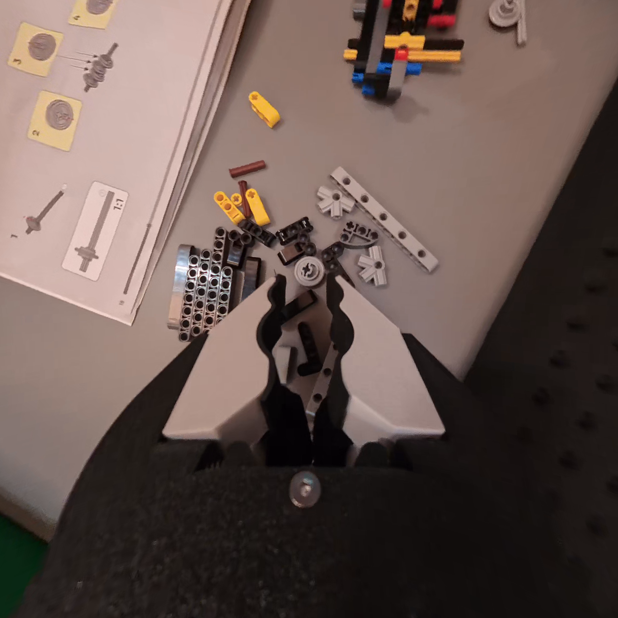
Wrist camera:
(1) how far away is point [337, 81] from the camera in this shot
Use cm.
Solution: 17.3 cm.
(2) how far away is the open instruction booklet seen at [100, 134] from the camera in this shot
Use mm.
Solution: 176 mm.
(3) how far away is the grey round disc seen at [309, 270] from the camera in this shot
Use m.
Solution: 0.160 m.
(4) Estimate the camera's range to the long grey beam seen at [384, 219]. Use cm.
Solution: 16.3 cm.
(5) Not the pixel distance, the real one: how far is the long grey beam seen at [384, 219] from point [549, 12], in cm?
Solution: 17.0 cm.
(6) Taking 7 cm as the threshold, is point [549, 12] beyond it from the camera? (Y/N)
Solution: Y.
